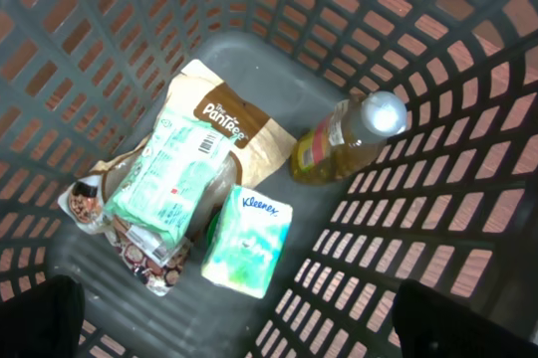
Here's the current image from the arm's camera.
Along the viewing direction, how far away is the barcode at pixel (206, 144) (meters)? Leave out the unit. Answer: 0.319
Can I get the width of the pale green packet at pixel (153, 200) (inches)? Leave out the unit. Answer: 2.7
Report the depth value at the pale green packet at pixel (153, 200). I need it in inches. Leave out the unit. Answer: 11.7
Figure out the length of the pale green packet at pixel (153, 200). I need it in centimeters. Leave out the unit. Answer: 11.8
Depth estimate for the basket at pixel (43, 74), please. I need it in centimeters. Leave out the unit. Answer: 20.4
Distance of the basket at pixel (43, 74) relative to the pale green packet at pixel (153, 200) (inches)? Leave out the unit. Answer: 5.4
